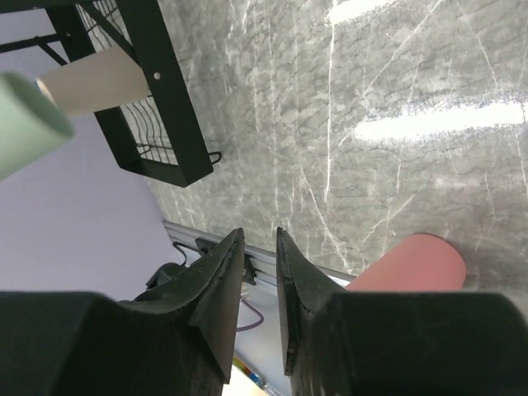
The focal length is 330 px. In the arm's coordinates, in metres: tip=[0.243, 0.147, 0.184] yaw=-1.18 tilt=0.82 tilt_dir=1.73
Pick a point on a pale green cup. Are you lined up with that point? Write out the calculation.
Pale green cup: pixel (34, 127)
Spot straight below the gripper: (432, 116)
Error right in the image: about -0.296 m
Error up in the image: about -0.043 m
Image right, in the arm's axes = (cos(yaw), sin(yaw)) = (cos(-1.18), sin(-1.18)) = (0.381, -0.925)
Image up, in the arm's axes = (-sin(yaw), cos(yaw)) = (0.925, 0.381)
Move = error right * image right + error up * image up = -0.296 * (0.381, -0.925) + (-0.043) * (0.925, 0.381) = (-0.153, 0.257) m
New position = tip + move = (0.243, 0.147) + (-0.153, 0.257) = (0.090, 0.404) m
Length of the move = sqrt((-0.153)^2 + 0.257^2) = 0.299 m
Lined up (within 0.02 m)? 0.299 >= 0.02, so no
